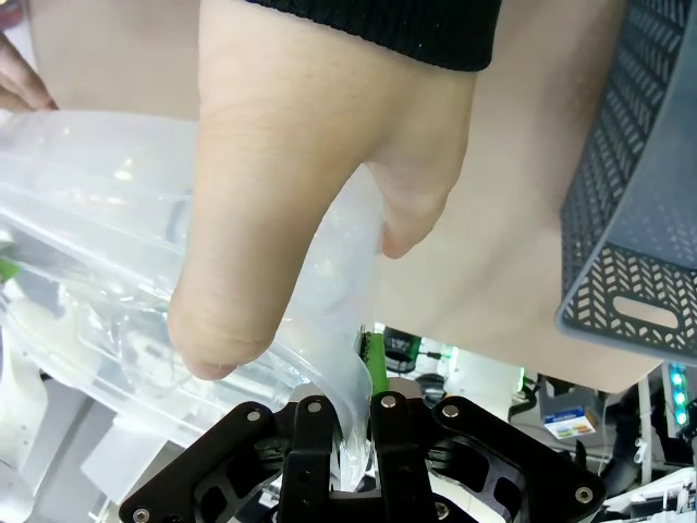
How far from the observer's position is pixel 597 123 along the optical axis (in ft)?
0.85

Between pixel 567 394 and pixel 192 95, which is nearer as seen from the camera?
pixel 192 95

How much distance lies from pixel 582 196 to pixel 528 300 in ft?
0.62

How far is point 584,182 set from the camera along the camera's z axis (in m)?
0.28

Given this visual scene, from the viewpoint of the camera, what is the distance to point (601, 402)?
60.11 inches

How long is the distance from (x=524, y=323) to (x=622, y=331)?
19.5 cm

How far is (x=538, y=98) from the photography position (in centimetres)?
27.4

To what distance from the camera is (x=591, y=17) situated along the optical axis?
0.685 feet

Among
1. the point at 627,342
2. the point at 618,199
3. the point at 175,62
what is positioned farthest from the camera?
the point at 175,62

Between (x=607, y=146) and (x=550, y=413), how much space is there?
1.60m

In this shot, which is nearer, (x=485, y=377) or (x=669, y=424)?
(x=485, y=377)

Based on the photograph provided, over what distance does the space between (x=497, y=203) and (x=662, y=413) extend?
2045mm

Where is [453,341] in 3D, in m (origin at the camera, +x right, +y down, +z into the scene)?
(0.149, 0.103, 0.545)

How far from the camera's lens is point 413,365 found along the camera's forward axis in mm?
725

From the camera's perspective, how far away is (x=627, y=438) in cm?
166.3

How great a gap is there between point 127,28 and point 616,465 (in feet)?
8.12

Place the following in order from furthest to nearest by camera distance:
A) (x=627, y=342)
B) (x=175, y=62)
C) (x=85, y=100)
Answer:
(x=85, y=100), (x=175, y=62), (x=627, y=342)

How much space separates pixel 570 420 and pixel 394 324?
137.0 centimetres

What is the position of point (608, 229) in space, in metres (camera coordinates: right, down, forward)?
(0.161, -0.025, 0.209)

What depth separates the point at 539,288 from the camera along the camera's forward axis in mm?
422

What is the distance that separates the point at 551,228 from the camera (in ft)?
1.18

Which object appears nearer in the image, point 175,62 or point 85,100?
point 175,62

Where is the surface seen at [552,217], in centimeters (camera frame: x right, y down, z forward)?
(19.9, -5.1, 35.0)
